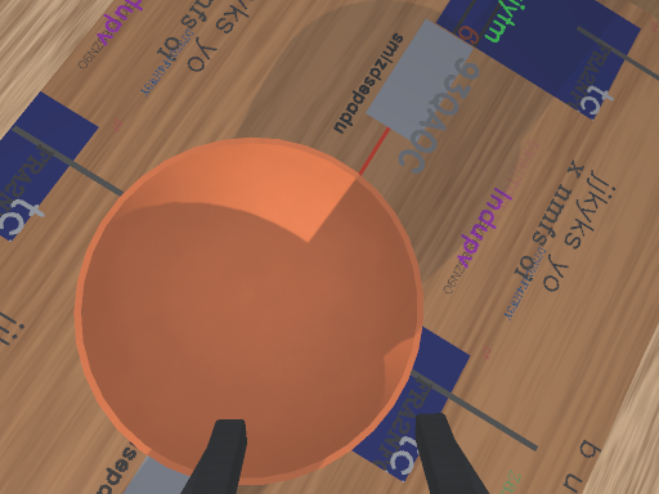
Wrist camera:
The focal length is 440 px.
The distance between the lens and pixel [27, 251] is 25.6 cm.
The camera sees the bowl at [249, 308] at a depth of 26.0 cm.
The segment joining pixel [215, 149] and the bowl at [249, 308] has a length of 9.5 cm.
